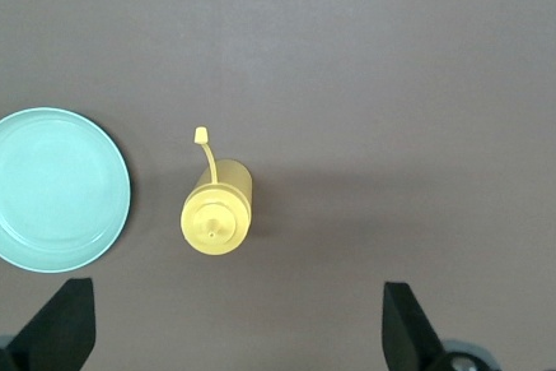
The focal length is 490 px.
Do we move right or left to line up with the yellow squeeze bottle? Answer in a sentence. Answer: To bring the tool in line with the yellow squeeze bottle, nudge it left.
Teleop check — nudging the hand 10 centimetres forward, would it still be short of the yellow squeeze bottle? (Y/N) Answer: Y
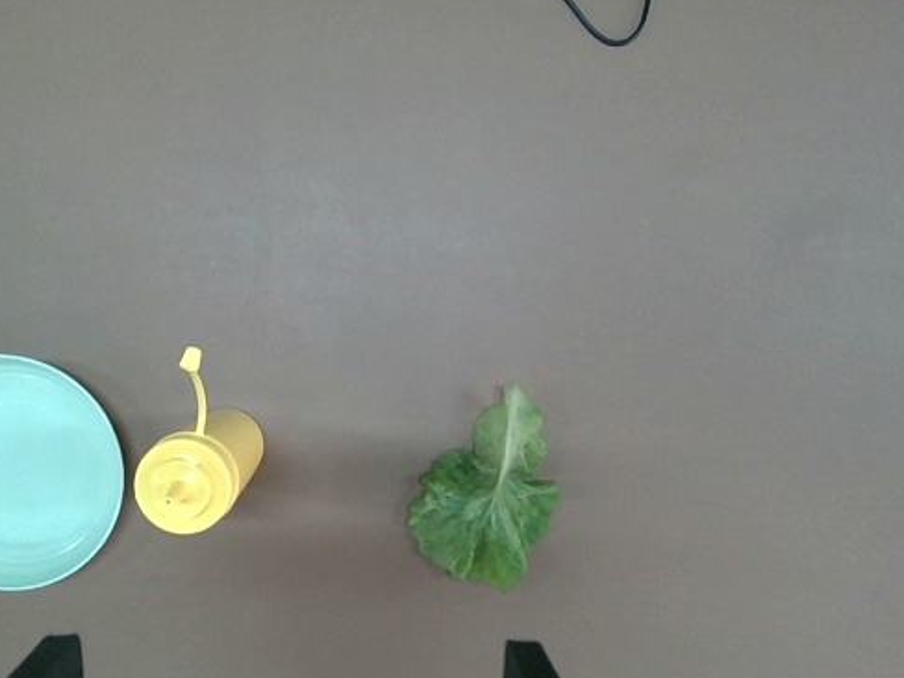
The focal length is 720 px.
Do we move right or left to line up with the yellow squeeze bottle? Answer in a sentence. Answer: To bring the tool in line with the yellow squeeze bottle, nudge it left.
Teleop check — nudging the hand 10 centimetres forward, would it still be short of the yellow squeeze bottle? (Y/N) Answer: Y
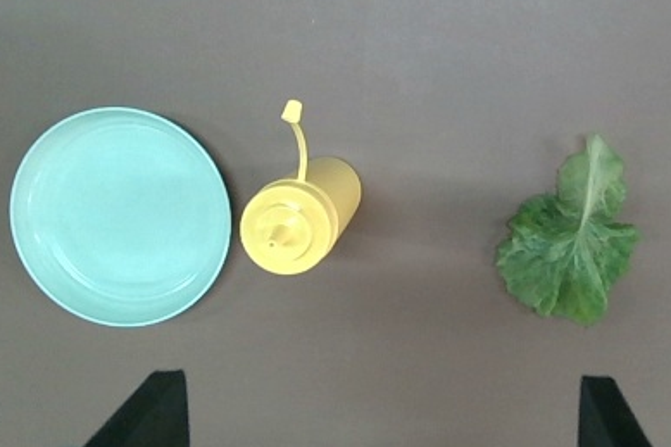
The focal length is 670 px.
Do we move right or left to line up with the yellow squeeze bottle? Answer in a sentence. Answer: To bring the tool in line with the yellow squeeze bottle, nudge it left.
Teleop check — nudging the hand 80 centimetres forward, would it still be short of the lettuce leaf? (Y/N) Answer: N
